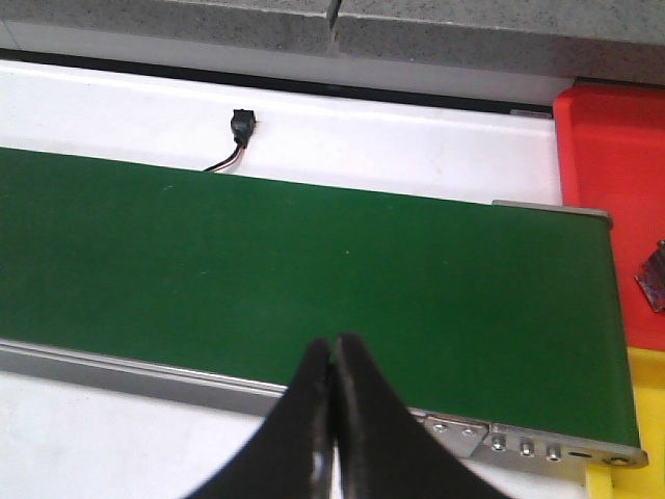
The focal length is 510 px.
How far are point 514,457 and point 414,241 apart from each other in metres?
0.147

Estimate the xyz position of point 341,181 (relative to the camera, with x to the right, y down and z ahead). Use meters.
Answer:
(0.011, -0.051, 0.462)

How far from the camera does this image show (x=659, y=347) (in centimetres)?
33.0

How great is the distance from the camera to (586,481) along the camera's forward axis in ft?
0.970

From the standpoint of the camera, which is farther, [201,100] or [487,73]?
[201,100]

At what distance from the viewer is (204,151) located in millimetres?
490

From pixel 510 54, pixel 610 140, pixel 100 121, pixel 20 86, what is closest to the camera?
pixel 510 54

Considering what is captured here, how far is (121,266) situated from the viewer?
1.109ft

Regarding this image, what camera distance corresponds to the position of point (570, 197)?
0.403m

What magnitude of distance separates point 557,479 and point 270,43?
0.420m

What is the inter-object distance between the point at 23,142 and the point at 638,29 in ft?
1.845

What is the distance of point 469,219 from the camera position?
347 millimetres

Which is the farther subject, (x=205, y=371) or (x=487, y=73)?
(x=487, y=73)

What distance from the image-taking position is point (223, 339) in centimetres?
30.6

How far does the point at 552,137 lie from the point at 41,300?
0.442 metres

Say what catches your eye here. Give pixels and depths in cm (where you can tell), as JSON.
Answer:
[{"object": "yellow tray", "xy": [644, 426]}, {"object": "red tray", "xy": [612, 197], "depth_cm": 43.9}, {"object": "green belt", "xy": [312, 269], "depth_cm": 33.0}]

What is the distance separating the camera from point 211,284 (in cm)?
32.8

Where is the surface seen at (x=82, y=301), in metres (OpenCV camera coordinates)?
(-0.155, 0.041, 0.324)
